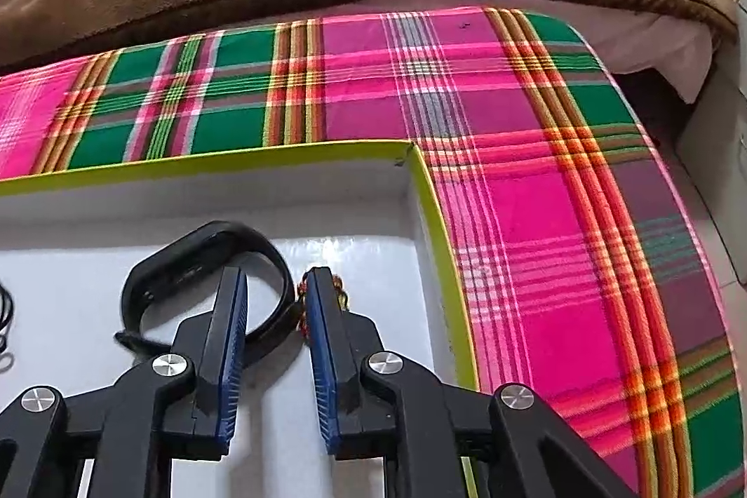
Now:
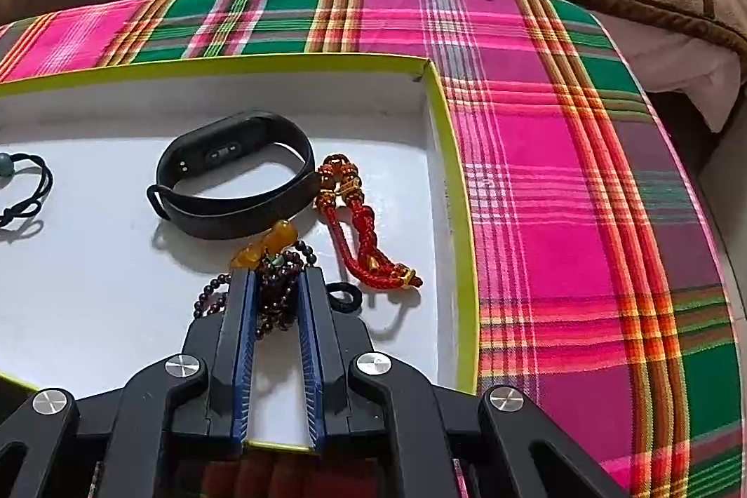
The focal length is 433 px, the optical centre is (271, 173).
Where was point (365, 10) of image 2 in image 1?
[327, 57]
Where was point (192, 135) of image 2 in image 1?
[153, 261]
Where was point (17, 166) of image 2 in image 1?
out of view
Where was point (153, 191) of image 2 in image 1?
[122, 338]
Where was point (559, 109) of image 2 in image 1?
[553, 161]
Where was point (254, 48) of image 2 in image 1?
[209, 121]
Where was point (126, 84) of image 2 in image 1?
[73, 191]
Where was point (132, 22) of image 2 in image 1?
[74, 92]
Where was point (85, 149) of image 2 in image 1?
[42, 263]
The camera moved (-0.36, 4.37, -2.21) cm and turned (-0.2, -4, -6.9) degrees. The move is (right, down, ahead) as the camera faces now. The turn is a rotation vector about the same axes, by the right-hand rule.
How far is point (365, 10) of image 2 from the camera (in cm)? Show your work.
Same point in image 1: (327, 57)
Lens distortion: too large to triangulate
Estimated depth ~ 26.7 cm
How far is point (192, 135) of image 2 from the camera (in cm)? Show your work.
Same point in image 1: (153, 261)
Lens distortion: small
With the camera's turn undone = (153, 261) rotated by (0.2, 4, 6.9) degrees = (176, 245)
Parallax in y = 245 - 135 = 110 px
Pixels from centre = 245 - 173 = 72 px
Depth = (focal length * move down - pixels from centre * move ahead) / parallax = (433 * 4.37 - 72 * (-2.21)) / 110 = (1892.21 - (-159.12)) / 110 = 2051.33 / 110 = 18.6 cm
